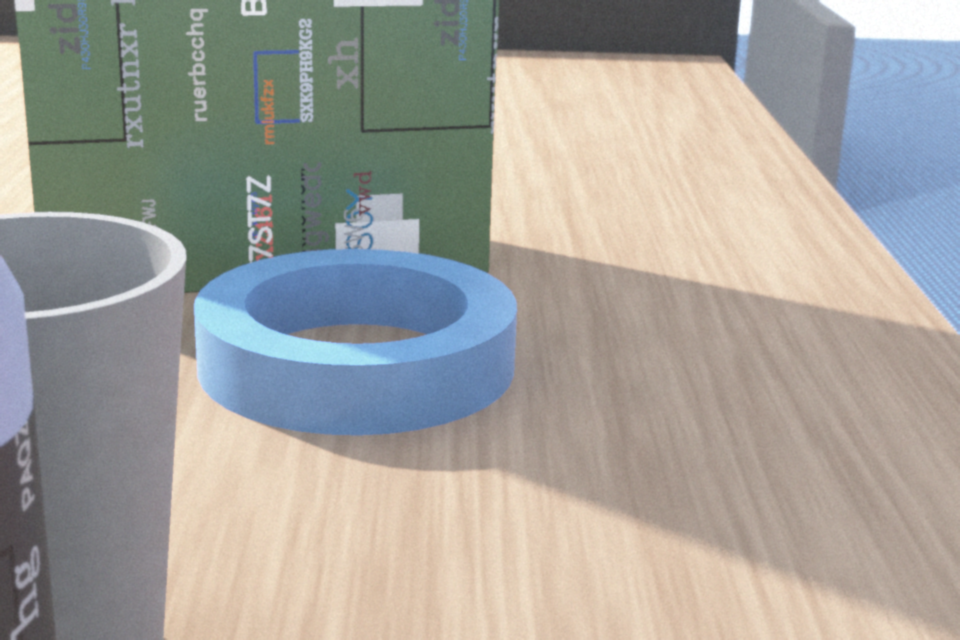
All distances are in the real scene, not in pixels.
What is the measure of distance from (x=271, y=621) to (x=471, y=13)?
0.909 feet

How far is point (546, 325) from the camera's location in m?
0.54

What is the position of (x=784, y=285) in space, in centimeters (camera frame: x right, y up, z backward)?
(12.5, 1.4, -58.4)

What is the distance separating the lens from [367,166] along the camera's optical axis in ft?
1.82

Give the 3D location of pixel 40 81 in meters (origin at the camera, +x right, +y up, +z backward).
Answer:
(-0.158, 0.086, -0.510)

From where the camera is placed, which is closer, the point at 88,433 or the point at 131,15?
the point at 88,433

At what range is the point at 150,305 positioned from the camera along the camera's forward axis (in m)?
0.28

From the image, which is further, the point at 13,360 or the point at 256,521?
the point at 256,521

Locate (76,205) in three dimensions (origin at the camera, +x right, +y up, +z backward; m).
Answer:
(-0.150, 0.043, -0.530)

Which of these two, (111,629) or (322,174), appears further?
(322,174)

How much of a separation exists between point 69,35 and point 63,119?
0.101 ft

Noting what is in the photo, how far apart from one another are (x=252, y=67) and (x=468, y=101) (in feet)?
0.28

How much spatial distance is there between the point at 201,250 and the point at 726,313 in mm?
205

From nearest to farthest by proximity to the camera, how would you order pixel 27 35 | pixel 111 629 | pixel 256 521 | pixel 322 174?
pixel 111 629, pixel 256 521, pixel 27 35, pixel 322 174

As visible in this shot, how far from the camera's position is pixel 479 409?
1.520 feet

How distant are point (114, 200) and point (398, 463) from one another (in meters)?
0.18

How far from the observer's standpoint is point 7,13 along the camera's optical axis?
1015 mm

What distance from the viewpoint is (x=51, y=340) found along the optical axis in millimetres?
267

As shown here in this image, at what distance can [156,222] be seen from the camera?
1.773 feet

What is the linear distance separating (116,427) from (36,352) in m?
0.03

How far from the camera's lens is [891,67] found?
4.27 metres

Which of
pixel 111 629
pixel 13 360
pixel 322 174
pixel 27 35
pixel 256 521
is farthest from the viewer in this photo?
pixel 322 174

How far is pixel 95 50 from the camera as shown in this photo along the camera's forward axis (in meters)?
0.51
